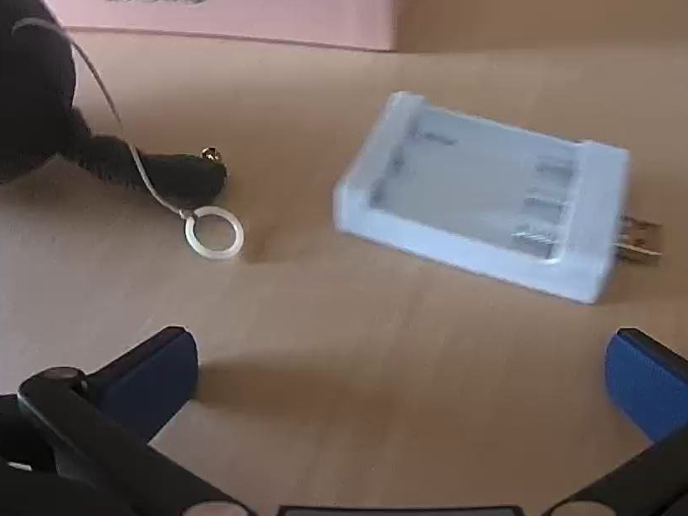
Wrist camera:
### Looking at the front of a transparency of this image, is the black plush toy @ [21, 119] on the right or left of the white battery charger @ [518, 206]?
Left

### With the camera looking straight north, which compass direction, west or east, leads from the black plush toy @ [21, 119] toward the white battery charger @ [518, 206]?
East

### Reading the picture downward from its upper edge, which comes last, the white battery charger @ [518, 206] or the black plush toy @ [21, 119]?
The white battery charger

